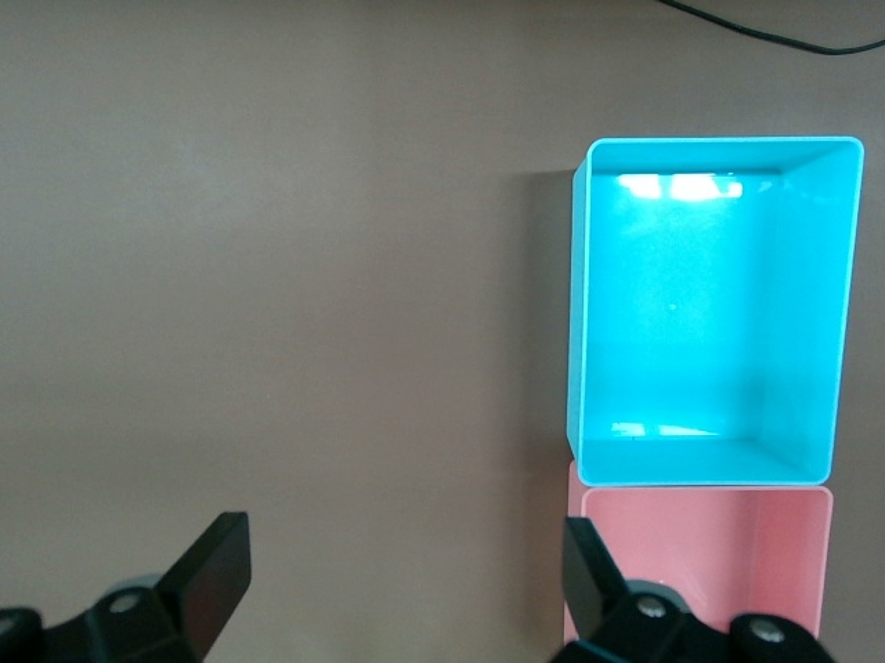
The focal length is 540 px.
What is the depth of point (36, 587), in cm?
64.3
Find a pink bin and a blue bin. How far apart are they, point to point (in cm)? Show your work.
Pink bin: at (741, 549), depth: about 62.2 cm
Blue bin: at (714, 242), depth: about 57.5 cm
Difference across the image: about 35.6 cm
Depth difference = 62.2 - 57.5 = 4.7 cm
Straight-line distance = sqrt(difference across the image^2 + depth difference^2) = sqrt(35.6^2 + 4.7^2) = 35.9 cm
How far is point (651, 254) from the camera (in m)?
0.578
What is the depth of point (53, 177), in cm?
57.4
